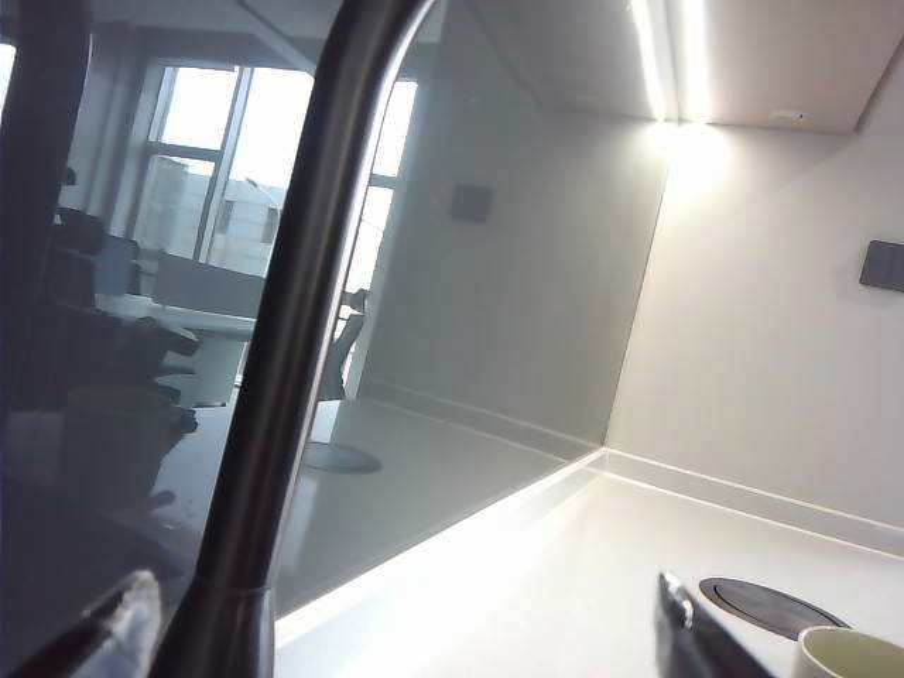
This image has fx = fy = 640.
* **the mug at (829, 650) position wrt fingertips:** right: 24.4 centimeters; down: 29.8 centimeters; forward: 20.5 centimeters
